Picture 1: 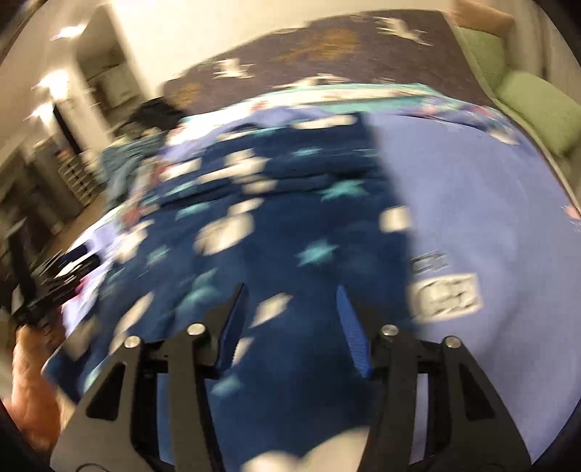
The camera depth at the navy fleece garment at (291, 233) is 213 millimeters.
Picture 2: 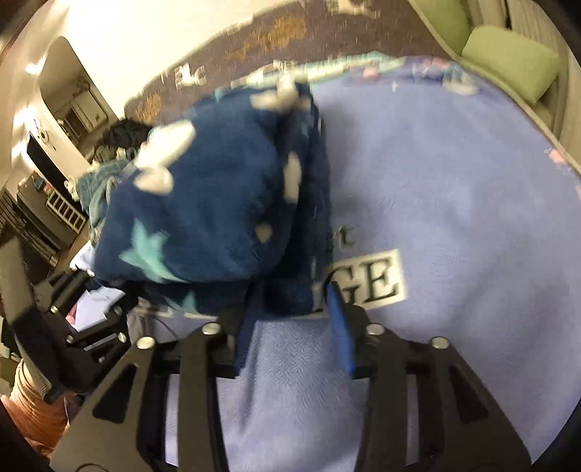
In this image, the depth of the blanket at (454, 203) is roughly 134 millimeters.
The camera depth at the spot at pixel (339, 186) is 182 millimeters.
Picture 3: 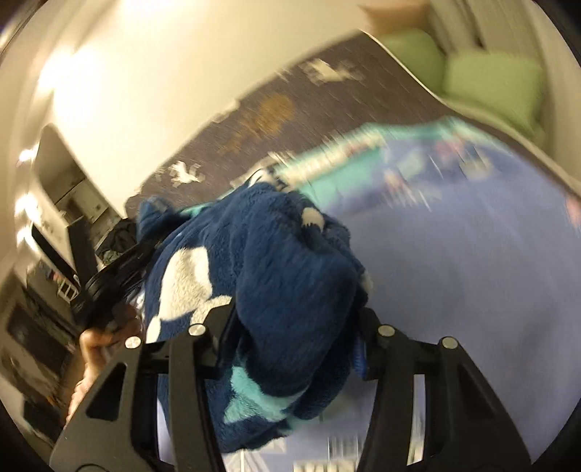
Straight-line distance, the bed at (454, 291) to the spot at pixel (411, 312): 56 millimeters.
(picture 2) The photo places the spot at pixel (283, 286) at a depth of 113 millimeters.
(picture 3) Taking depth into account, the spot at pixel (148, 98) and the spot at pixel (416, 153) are 1527 millimeters apart.
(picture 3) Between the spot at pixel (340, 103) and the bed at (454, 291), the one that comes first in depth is the bed at (454, 291).
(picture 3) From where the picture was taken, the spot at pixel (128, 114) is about 1091 millimeters away.
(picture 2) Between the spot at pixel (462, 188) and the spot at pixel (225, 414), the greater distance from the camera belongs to the spot at pixel (462, 188).
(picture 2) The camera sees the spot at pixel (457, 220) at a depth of 125 millimeters.
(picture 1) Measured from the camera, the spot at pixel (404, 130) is 324 millimeters away.
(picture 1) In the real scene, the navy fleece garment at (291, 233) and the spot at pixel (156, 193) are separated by 283 millimeters, point to point.
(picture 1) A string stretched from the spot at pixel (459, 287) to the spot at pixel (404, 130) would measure 292 millimeters.
